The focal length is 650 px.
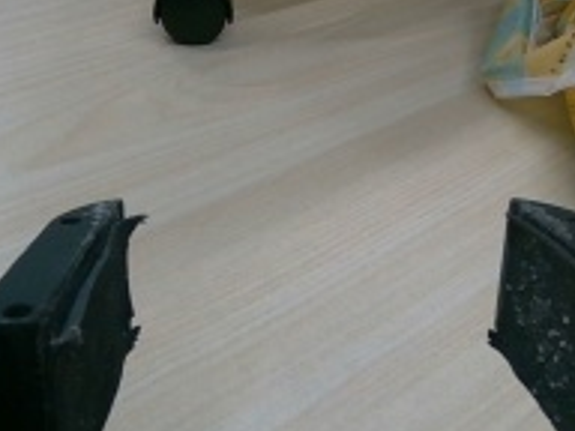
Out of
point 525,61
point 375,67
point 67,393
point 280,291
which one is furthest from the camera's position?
point 375,67

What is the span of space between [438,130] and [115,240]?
202 millimetres

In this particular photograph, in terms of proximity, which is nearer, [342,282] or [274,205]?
[342,282]

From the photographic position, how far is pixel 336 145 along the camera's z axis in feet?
0.845

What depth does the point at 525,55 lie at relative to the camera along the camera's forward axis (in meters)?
0.278

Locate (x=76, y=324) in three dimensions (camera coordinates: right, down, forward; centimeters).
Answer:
(-2.4, 1.3, 7.4)

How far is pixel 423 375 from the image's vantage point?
0.181m

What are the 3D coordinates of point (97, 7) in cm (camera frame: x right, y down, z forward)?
(-9.8, -10.8, 32.9)

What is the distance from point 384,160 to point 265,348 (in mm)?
101

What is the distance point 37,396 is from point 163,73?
23.4 cm

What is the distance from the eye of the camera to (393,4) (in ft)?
1.181

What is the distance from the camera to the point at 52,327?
0.228 ft

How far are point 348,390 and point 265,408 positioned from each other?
23 millimetres

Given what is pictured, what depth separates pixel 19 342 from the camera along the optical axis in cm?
6.7

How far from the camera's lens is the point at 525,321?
0.097 m

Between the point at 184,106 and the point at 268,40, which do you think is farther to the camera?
the point at 268,40

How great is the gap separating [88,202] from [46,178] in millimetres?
20

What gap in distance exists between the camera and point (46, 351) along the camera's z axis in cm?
6.8

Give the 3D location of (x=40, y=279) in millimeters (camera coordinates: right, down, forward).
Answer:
(-30, 8, 77)

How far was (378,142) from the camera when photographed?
26.1cm

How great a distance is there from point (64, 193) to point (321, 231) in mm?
89

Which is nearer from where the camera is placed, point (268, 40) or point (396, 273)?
point (396, 273)

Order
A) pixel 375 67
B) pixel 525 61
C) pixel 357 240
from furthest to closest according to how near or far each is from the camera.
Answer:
pixel 375 67 > pixel 525 61 > pixel 357 240
